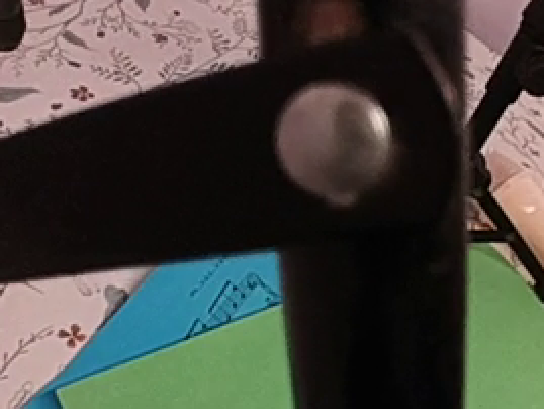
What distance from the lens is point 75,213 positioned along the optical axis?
4.8 centimetres

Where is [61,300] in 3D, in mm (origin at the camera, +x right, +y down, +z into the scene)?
(-101, 44, 318)

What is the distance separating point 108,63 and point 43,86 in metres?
0.057

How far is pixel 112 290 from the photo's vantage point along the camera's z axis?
1.090 feet

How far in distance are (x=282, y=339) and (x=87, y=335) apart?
92mm

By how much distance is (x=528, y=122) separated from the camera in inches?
25.01

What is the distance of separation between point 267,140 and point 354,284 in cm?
1.1

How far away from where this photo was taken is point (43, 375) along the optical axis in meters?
0.284

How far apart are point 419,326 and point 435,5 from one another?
2.0 cm

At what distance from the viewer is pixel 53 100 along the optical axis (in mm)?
430

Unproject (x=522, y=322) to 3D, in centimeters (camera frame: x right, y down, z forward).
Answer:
(15.3, 7.2, 39.7)

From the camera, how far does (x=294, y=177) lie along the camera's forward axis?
0.040m

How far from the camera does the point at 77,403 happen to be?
272 mm

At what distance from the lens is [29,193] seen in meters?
0.049

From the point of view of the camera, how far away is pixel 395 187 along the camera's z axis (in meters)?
0.038

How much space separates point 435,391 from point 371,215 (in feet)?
0.050

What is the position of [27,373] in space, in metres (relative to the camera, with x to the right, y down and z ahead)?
(-0.108, 0.070, 0.283)
